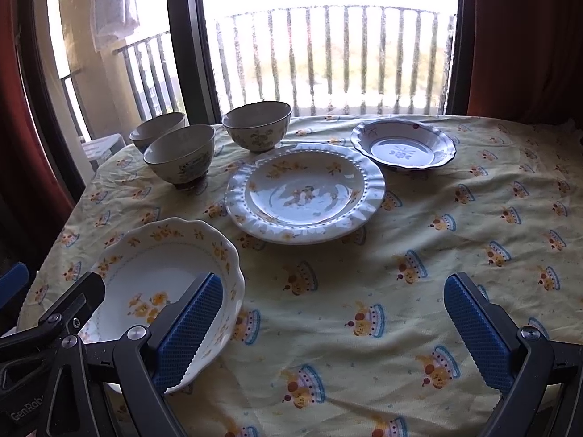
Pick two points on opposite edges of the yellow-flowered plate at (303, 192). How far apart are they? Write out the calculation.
Real size ≈ 19.7 cm
Edges: (226, 193), (384, 193)
Apparent size = 384 − 226 = 158 px
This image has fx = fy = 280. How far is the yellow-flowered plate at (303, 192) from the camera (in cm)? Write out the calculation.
Depth = focal length × real size / apparent size = 280 × 19.7 / 158 = 34.9 cm
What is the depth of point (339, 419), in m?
0.16
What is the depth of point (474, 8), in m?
0.53
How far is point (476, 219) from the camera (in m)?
0.33
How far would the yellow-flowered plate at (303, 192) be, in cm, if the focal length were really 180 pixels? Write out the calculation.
Depth = focal length × real size / apparent size = 180 × 19.7 / 158 = 22.4 cm
